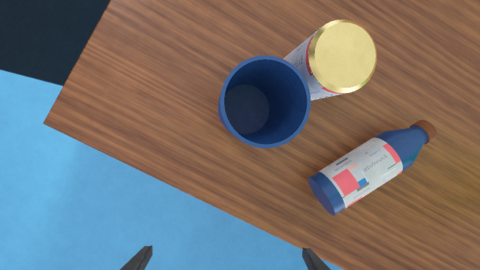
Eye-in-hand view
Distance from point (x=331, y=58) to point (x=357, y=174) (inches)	6.0 inches
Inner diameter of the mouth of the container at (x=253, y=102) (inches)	2.9 inches
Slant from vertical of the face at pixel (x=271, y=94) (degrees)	2 deg
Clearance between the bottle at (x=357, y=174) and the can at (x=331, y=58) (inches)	3.3 inches
